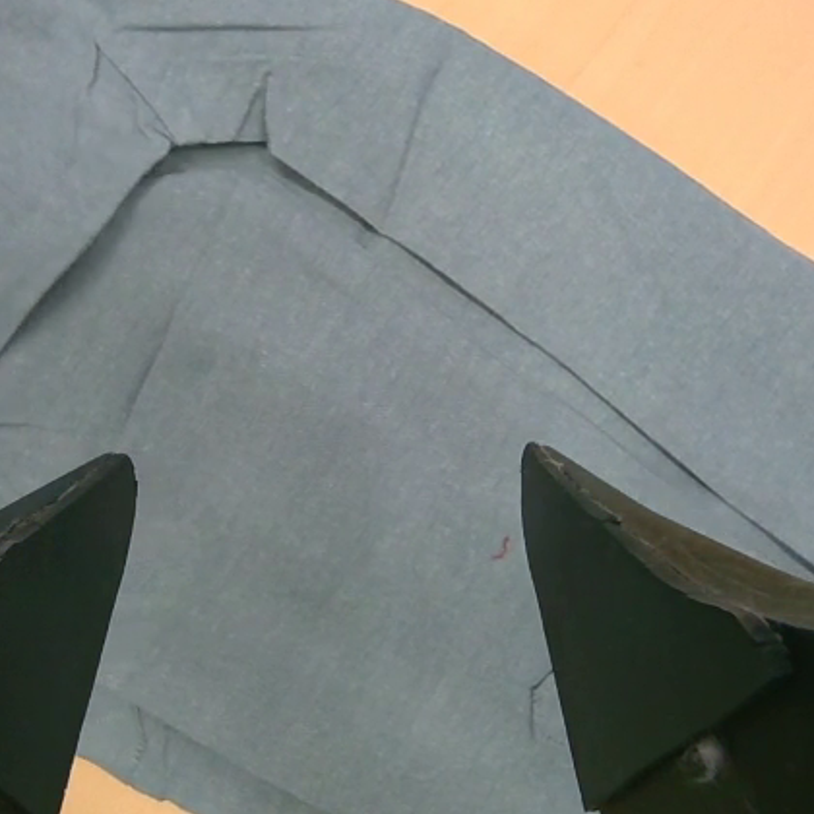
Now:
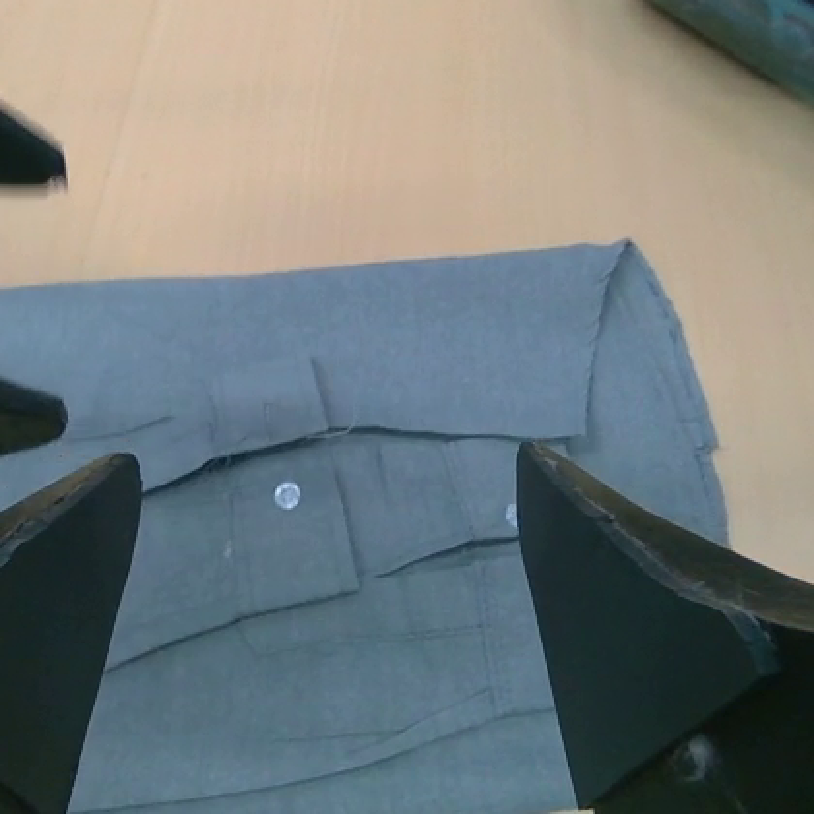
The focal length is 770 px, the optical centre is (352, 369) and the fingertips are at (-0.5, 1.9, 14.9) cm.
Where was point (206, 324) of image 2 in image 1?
[702, 282]
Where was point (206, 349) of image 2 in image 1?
[679, 315]
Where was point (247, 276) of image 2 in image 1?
[808, 262]
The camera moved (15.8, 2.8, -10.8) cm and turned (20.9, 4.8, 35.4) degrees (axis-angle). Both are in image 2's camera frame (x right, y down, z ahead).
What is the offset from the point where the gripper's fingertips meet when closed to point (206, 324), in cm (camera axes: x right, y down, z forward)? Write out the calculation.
In image 1: (702, 282)
Lens distortion: small
Without the rotation = (702, 282) rotated by (-20.9, -4.8, -35.4) degrees = (598, 386)
Parallax in x = 598 − 206 = 392 px
Pixels from centre = 598 − 352 = 246 px
Depth = (focal length × move right − pixels from centre × move ahead) ÷ parallax = (770 × 15.8 − 246 × (-10.8)) ÷ 392 = (12166 − (-2656.8)) ÷ 392 = 14822.8 ÷ 392 = 37.8 cm
Right of the camera = (x − centre x) × depth ÷ focal length = (206 − 352) × 37.8 ÷ 770 = -7.2 cm
Down from the camera = (y − centre y) × depth ÷ focal length = (324 − 369) × 37.8 ÷ 770 = -2.2 cm
Offset = (right, down, depth) − fingertips = (-7.2, -2.2, 37.8) − (-0.5, 1.9, 14.9) = (-6.7, -4.1, 22.9) cm
Between the fingers? no
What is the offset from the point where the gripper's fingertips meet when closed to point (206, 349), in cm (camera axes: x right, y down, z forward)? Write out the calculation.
In image 1: (679, 315)
Lens distortion: small
Without the rotation = (679, 315) rotated by (-20.9, -4.8, -35.4) degrees = (603, 423)
Parallax in x = 603 − 206 = 397 px
Pixels from centre = 603 − 352 = 251 px
Depth = (focal length × move right − pixels from centre × move ahead) ÷ parallax = (770 × 15.8 − 251 × (-10.8)) ÷ 397 = (12166 − (-2710.8)) ÷ 397 = 14876.8 ÷ 397 = 37.5 cm
Right of the camera = (x − centre x) × depth ÷ focal length = (206 − 352) × 37.5 ÷ 770 = -7.1 cm
Down from the camera = (y − centre y) × depth ÷ focal length = (349 − 369) × 37.5 ÷ 770 = -1.0 cm
Offset = (right, down, depth) − fingertips = (-7.1, -1.0, 37.5) − (-0.5, 1.9, 14.9) = (-6.6, -2.9, 22.6) cm
Between the fingers? no
